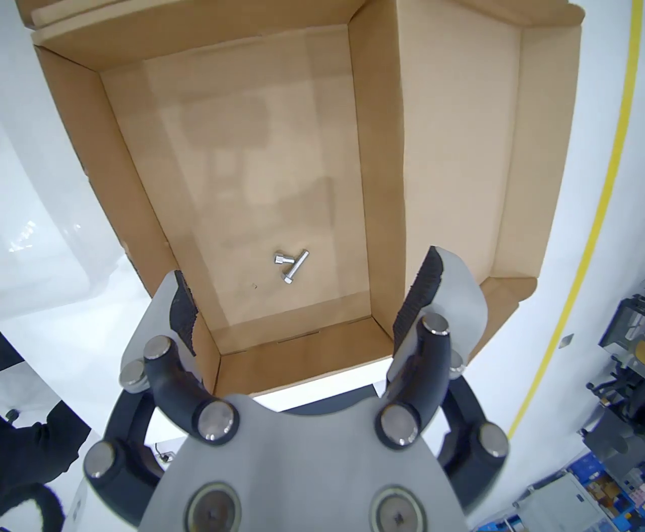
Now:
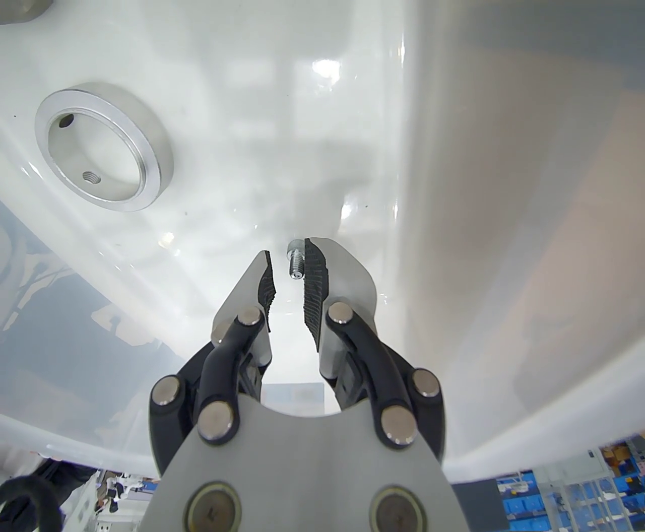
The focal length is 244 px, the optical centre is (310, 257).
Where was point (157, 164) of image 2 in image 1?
out of view
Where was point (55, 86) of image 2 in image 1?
out of view
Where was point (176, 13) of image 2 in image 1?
out of view
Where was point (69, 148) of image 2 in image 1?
out of view
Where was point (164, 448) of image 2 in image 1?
on the gripper
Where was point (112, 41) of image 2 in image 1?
out of view
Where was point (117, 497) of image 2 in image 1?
out of view
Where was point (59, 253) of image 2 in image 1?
out of view
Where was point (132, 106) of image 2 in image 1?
out of view
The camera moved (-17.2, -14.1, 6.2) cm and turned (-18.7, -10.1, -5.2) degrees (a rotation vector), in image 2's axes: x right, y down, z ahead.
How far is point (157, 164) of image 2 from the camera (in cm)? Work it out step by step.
Same point in image 1: out of view, so can't triangulate
Depth by eye ≈ 9.6 cm
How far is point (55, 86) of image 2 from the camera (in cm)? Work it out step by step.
Same point in image 1: out of view, so can't triangulate
Depth by eye ≈ 8.7 cm
